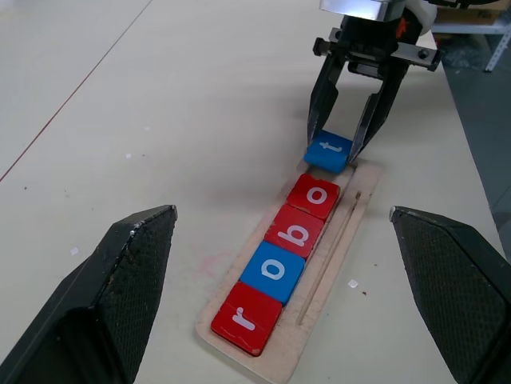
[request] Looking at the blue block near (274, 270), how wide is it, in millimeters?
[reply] ~30 mm
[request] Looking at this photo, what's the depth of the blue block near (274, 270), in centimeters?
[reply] ~18.6 cm
